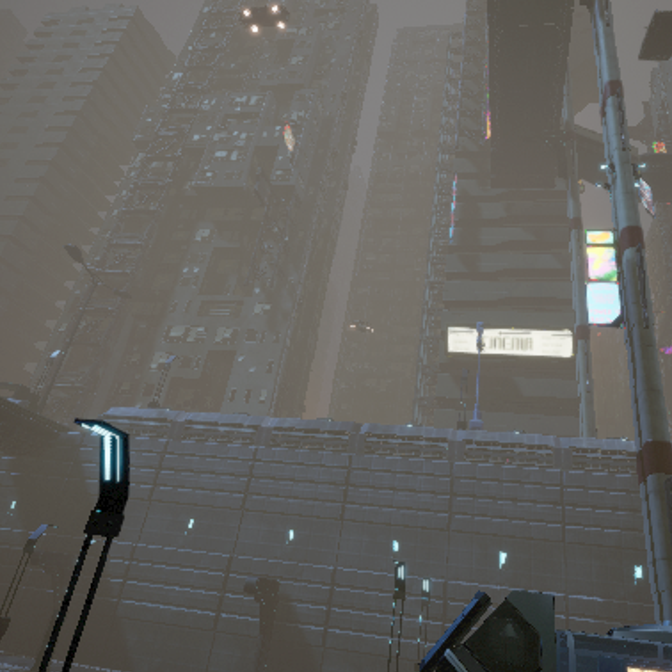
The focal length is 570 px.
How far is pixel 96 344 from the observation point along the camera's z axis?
5793 centimetres

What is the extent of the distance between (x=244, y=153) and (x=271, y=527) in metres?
44.2

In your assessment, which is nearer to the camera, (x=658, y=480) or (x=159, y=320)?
(x=658, y=480)

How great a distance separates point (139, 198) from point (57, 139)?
2232cm

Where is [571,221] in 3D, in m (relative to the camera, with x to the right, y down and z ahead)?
(17.85, -8.74, 40.77)

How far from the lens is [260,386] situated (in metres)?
54.5

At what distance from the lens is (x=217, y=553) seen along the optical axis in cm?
3451

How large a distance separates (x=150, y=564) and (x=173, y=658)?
196 inches

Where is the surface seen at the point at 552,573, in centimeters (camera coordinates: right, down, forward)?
(1115, 1197, 2973)

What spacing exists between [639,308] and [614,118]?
10.3m

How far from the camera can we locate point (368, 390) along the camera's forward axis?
7698 centimetres

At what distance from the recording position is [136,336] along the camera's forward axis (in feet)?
199

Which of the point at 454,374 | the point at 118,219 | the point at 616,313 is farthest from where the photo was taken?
the point at 118,219

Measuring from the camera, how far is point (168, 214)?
214 feet

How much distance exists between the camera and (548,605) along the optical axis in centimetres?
842

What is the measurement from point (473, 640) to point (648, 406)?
46.2ft

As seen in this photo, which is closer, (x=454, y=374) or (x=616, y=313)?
(x=616, y=313)

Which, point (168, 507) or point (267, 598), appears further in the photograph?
point (168, 507)

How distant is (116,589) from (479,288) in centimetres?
3439

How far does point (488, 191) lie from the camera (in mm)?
54375

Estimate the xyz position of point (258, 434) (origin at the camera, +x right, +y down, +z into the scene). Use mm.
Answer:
(-4665, 5930, 37302)

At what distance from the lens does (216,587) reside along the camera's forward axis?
33.7 m

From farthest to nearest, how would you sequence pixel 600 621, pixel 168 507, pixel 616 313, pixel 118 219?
pixel 118 219
pixel 168 507
pixel 600 621
pixel 616 313
